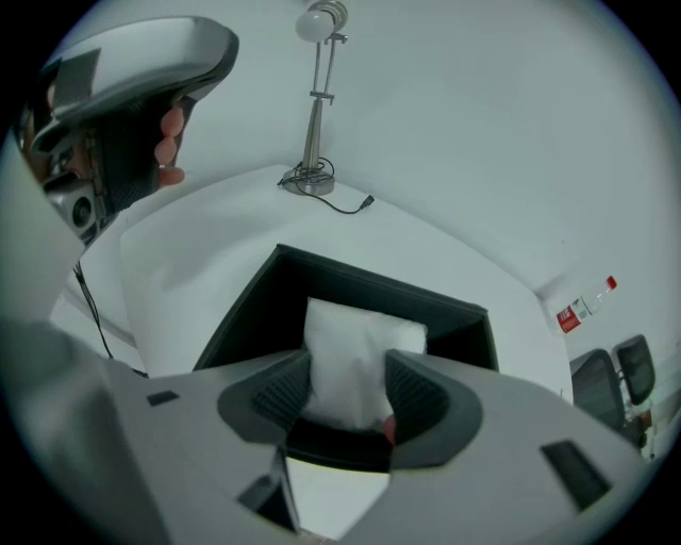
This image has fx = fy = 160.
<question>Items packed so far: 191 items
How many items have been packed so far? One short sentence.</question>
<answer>So far, 191 items have been packed.</answer>
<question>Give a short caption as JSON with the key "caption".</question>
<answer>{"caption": "A gripper holds a soft white item over an open black box on a white table"}</answer>
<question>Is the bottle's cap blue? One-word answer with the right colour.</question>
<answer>Red</answer>
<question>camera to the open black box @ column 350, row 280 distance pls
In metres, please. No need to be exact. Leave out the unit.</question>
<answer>0.12</answer>
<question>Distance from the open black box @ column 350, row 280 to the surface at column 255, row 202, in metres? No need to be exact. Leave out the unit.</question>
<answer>0.35</answer>
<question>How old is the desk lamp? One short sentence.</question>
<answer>I can't tell the lamp's age from a photo.</answer>
